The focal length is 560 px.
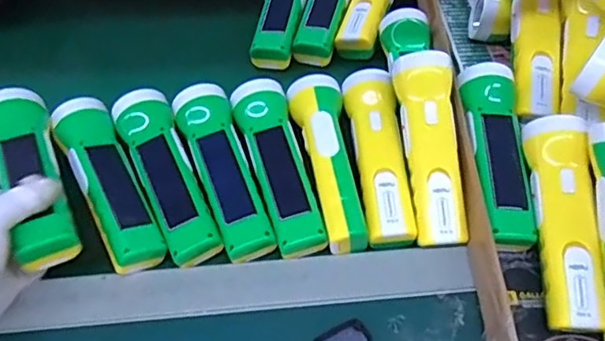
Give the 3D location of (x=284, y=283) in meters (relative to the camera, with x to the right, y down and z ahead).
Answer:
(-0.015, 0.093, 0.464)

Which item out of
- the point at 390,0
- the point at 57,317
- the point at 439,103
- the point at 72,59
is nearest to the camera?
the point at 57,317

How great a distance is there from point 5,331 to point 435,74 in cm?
40.6

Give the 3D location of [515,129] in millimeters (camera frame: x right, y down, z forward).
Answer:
(187, -36, 492)

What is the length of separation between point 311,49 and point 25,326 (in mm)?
368

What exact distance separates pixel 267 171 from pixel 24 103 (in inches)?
8.66

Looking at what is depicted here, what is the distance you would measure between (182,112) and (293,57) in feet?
0.50

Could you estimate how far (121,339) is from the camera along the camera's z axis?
0.44 m

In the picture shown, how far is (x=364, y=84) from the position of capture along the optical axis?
1.778 feet

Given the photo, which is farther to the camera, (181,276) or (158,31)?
(158,31)

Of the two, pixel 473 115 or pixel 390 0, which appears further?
pixel 390 0

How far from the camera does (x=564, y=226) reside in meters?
0.44

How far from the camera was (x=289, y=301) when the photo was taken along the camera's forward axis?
1.490 feet

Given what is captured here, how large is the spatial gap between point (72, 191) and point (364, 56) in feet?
1.07

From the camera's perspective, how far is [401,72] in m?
0.50

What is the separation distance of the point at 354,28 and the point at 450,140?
0.19 meters

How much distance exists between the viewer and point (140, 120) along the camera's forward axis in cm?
51.7

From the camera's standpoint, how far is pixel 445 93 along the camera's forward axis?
19.42 inches

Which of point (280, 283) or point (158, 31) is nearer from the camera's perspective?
point (280, 283)

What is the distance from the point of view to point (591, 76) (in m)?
0.44

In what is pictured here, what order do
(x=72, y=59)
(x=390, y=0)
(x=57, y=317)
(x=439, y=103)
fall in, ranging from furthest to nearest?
(x=72, y=59)
(x=390, y=0)
(x=439, y=103)
(x=57, y=317)

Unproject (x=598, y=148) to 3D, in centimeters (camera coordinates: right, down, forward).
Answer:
(22.9, -1.7, 43.1)

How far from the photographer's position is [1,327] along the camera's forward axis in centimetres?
43.7
